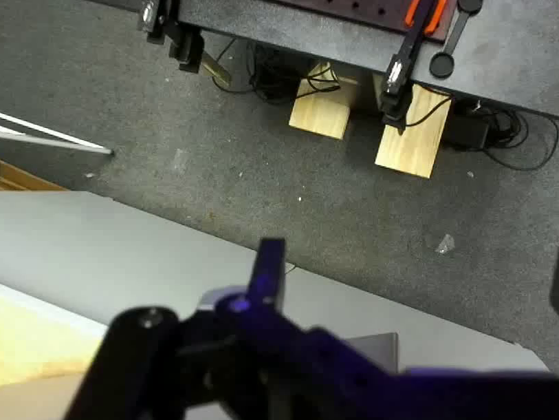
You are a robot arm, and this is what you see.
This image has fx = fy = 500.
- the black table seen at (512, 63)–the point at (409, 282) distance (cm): 81
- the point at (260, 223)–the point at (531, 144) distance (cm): 66
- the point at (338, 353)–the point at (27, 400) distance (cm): 36
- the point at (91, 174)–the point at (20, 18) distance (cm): 47
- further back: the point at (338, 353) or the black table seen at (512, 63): black table seen at (512, 63)
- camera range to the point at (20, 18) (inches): 55
